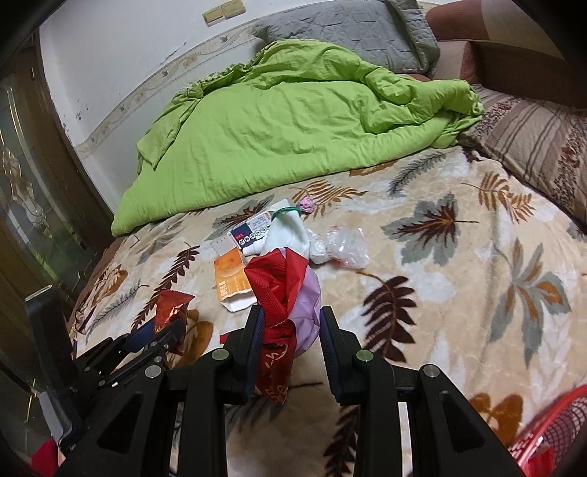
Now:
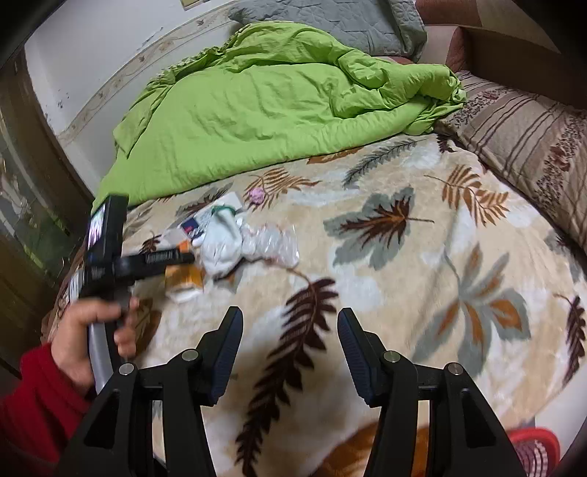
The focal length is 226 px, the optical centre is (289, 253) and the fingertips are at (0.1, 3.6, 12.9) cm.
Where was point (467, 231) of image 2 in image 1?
[509, 227]
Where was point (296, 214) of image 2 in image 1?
[354, 220]
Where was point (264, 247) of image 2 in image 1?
[338, 247]
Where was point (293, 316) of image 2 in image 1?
[375, 314]
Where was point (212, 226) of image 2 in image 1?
[274, 230]
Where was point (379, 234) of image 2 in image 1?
[435, 235]
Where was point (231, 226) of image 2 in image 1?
[298, 228]
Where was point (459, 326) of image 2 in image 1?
[518, 306]
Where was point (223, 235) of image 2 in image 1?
[288, 238]
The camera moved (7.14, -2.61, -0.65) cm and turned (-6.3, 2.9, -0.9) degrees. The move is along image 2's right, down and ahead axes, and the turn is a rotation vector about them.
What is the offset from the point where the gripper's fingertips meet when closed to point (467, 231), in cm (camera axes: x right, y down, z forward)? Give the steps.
Match in image 1: (509, 227)
Lens distortion: too large to triangulate
Depth ≈ 21.3 cm
Right of the camera ≈ 22.0 cm
Down from the camera ≈ -2.8 cm
Offset = (right, down, depth) - fingertips = (22.0, -2.8, 21.3) - (0.1, 3.6, 12.9) = (21.9, -6.4, 8.4) cm
Between the fingers? no
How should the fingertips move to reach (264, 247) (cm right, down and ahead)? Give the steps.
Match in image 1: (338, 247)
Lens distortion: small
Without the rotation = (338, 247) rotated by (6.3, -2.9, 0.9) degrees = (327, 223)
Parallax in x = 327 - 264 = 63 px
Pixels from centre = 327 - 289 = 38 px
Depth = (focal length · move right - pixels from centre · move ahead) / parallax = (226 · 7.14 - 38 · (-0.65)) / 63 = (1613.64 - (-24.7)) / 63 = 1638.34 / 63 = 26.0 cm
Right of the camera = (x - centre x) · depth / focal length = (264 - 289) · 26.0 / 226 = -2.9 cm
Down from the camera = (y - centre y) · depth / focal length = (247 - 253) · 26.0 / 226 = -0.7 cm
Offset = (right, down, depth) - fingertips = (-2.9, -0.7, 26.0) - (0.1, 3.6, 12.9) = (-3.0, -4.3, 13.1) cm
Between the fingers? no
